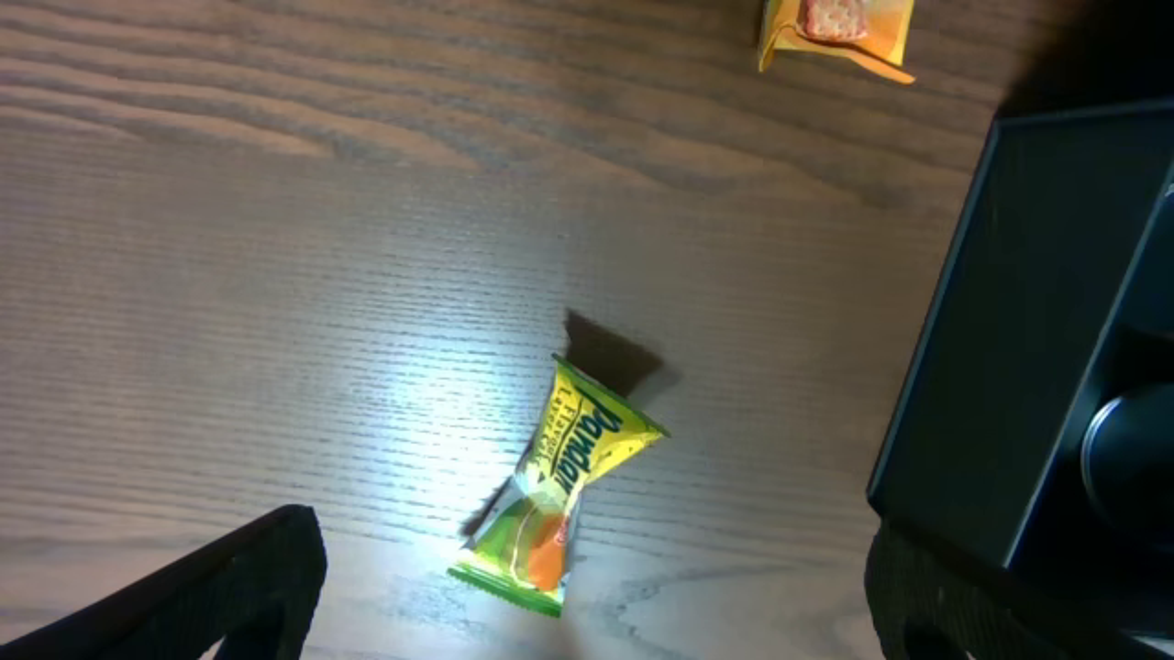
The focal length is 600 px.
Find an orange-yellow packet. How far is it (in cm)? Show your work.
Location: (866, 43)
Opposite edges: (760, 42), (905, 42)
Apparent size = 905 - 760 = 145 px
True size ≈ 5.1 cm
Distance from the camera = focal length × true size / apparent size = 600 × 5.1 / 145 = 21.1 cm
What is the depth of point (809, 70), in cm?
23.6
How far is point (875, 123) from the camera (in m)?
0.24
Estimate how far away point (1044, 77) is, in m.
0.24
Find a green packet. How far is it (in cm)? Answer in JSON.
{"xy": [593, 431], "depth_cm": 23.8}
